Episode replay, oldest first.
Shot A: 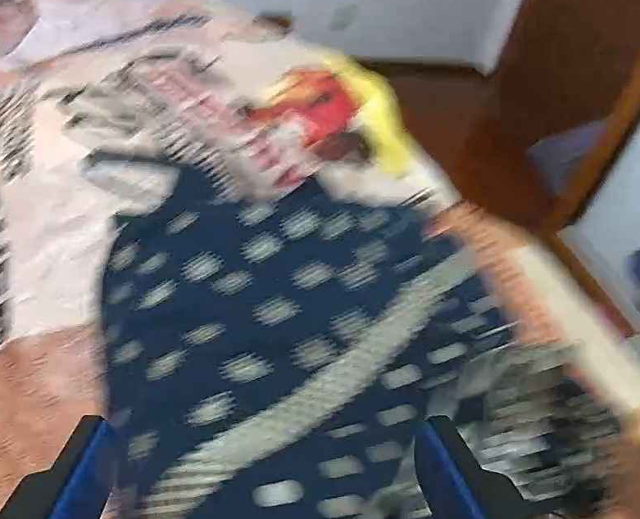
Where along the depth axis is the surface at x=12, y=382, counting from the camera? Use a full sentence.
Relative to the camera, the surface at x=12, y=382 sits at a depth of 0.253 metres.
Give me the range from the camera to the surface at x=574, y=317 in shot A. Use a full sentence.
The surface at x=574, y=317 in shot A sits 0.342 metres from the camera.
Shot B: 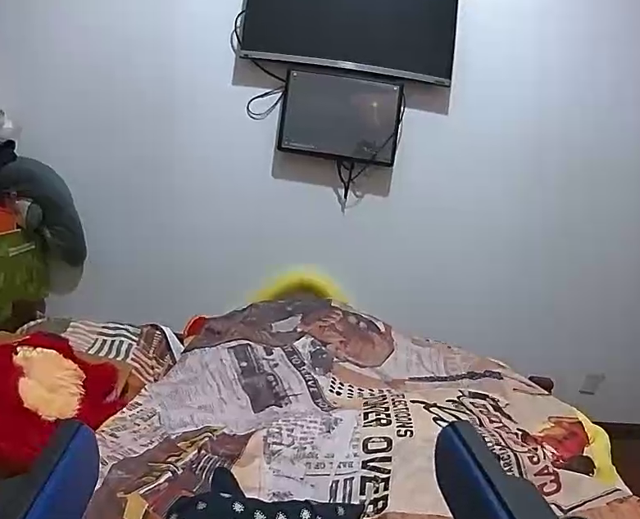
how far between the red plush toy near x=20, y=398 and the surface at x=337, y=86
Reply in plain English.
Straight-line distance, the red plush toy near x=20, y=398 to the surface at x=337, y=86: 1.402 metres.
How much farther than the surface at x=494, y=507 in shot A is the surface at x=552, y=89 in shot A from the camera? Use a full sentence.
Behind the surface at x=494, y=507 in shot A, at a greater camera distance, sits the surface at x=552, y=89 in shot A, by 1.853 metres.
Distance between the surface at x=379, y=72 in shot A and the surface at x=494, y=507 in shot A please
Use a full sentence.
The surface at x=379, y=72 in shot A and the surface at x=494, y=507 in shot A are 2.118 metres apart.
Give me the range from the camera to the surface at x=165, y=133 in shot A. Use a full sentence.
The distance between the lens and the surface at x=165, y=133 in shot A is 0.364 metres.
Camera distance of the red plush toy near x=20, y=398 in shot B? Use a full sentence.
The camera sees the red plush toy near x=20, y=398 in shot B at a depth of 0.575 metres.
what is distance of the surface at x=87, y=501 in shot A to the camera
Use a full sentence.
In camera coordinates, the surface at x=87, y=501 in shot A has a depth of 0.082 metres.
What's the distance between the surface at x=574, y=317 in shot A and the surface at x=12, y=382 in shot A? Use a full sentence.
The Euclidean distance from the surface at x=574, y=317 in shot A to the surface at x=12, y=382 in shot A measures 0.386 metres.
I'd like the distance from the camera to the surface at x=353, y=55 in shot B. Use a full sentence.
The distance between the lens and the surface at x=353, y=55 in shot B is 1.621 metres.
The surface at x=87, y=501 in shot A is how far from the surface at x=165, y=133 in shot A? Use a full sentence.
The surface at x=165, y=133 in shot A and the surface at x=87, y=501 in shot A are 0.326 metres apart.
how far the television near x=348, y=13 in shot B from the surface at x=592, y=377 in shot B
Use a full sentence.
The real-world distance between the television near x=348, y=13 in shot B and the surface at x=592, y=377 in shot B is approximately 1.744 metres.
